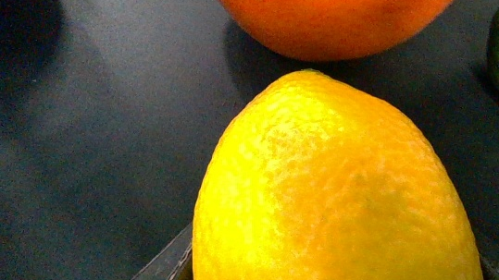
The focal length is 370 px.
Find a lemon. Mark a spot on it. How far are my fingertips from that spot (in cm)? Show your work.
Where the fingertips would meet: pixel (325, 229), depth ≈ 10.0 cm
Lemon: pixel (336, 257), depth ≈ 6.1 cm
Ahead = object depth − fingertip depth = 6.1 − 10.0 = -3.9 cm
Right of the fingertips ≈ -0.1 cm
Down from the fingertips ≈ -0.4 cm
Straight-line distance = √(ahead² + right² + down²) = √((-3.9)² + (-0.1)² + (-0.4)²) = 3.9 cm
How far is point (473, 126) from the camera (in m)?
0.143
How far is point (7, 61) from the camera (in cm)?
13.6
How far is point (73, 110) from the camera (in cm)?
13.3
